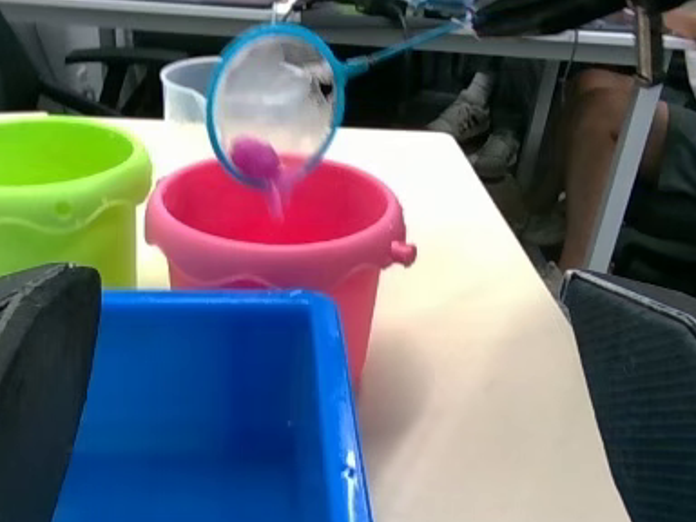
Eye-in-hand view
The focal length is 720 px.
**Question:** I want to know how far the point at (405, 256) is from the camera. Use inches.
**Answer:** 11.9 inches

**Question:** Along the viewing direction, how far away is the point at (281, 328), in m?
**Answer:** 0.270 meters

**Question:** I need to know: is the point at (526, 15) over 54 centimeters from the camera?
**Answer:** nope

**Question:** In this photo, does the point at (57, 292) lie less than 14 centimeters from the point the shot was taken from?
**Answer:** yep

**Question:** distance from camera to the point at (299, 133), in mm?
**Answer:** 331 millimeters

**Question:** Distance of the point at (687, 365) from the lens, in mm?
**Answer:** 72 millimeters

